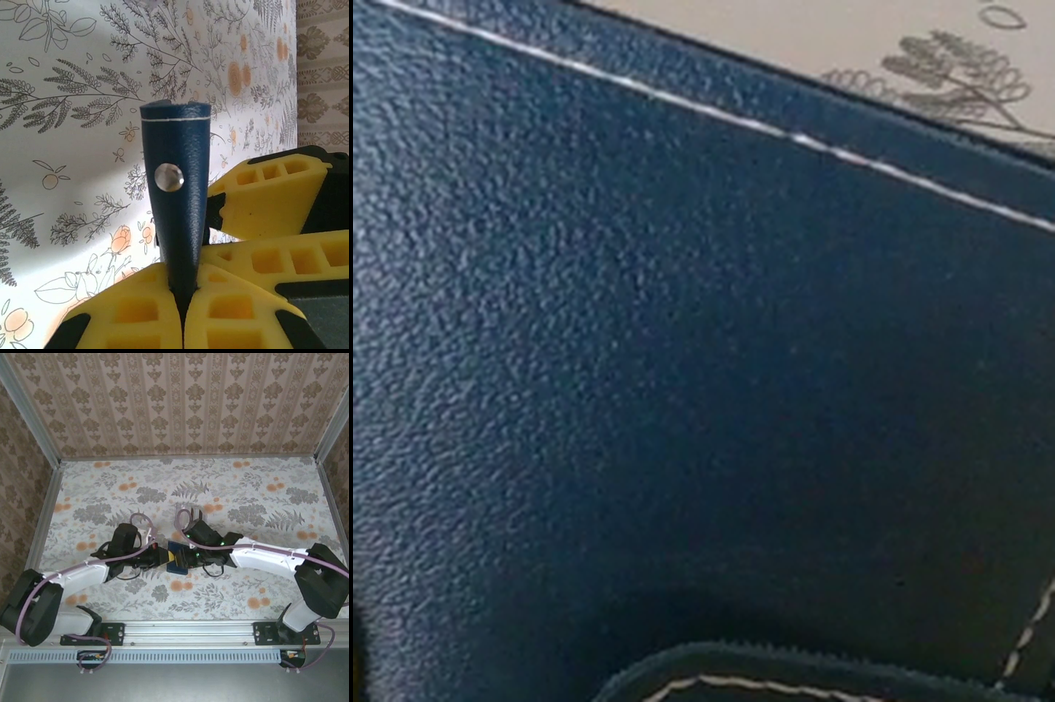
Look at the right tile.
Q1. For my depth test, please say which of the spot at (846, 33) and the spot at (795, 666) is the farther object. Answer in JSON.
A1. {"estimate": "spot at (846, 33)"}

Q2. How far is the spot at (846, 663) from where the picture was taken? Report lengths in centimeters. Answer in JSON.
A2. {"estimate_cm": 8.4}

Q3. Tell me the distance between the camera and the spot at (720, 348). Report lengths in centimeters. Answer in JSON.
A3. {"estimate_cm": 8.0}

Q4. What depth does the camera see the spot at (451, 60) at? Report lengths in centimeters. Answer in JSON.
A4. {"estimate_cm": 7.5}

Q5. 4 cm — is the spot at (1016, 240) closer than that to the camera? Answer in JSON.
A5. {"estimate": false}

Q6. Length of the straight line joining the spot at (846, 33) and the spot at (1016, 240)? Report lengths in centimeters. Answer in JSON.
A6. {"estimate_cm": 9.1}

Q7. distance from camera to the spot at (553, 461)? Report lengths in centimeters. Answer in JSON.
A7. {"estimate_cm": 8.2}

